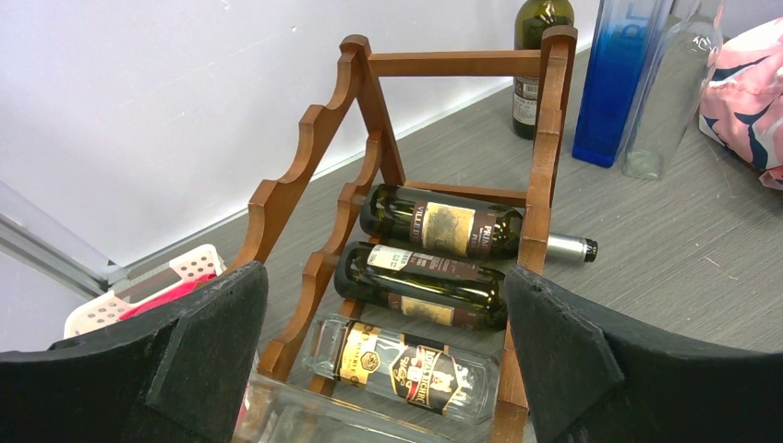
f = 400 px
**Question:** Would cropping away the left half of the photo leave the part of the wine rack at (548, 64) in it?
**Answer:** yes

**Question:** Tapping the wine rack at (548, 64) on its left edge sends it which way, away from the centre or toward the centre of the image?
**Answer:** away from the centre

